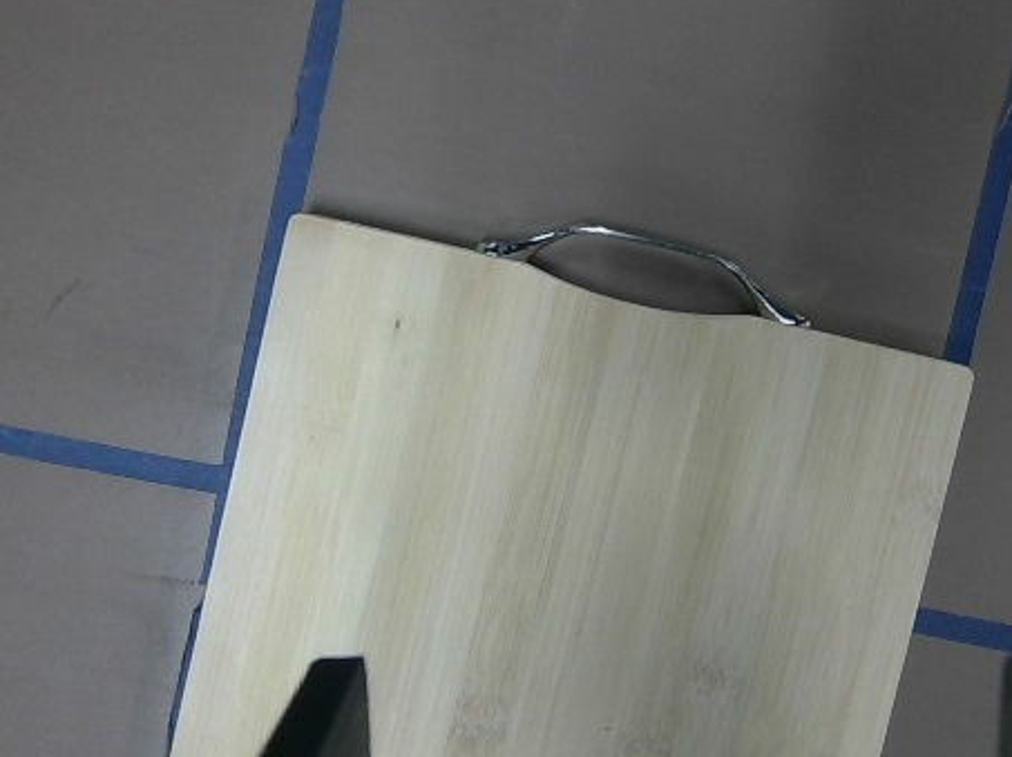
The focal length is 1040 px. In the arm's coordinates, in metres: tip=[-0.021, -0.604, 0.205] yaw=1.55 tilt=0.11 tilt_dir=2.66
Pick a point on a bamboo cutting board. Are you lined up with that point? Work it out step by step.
Bamboo cutting board: at (590, 559)
Where the gripper would land: (609, 473)
Error right in the image: about -0.007 m
Error up in the image: about -0.030 m
Image right, in the arm's axes = (cos(yaw), sin(yaw)) = (cos(1.55), sin(1.55)) = (0.021, 1.000)
Image up, in the arm's axes = (-sin(yaw), cos(yaw)) = (-1.000, 0.021)
Move = error right * image right + error up * image up = -0.007 * (0.021, 1.000) + (-0.030) * (-1.000, 0.021) = (0.030, -0.008) m
Goal = tip + move = (-0.021, -0.604) + (0.030, -0.008) = (0.009, -0.612) m
Length of the move = sqrt(0.030^2 + (-0.008)^2) = 0.031 m
Lined up (within 0.02 m)? 0.031 >= 0.02, so no
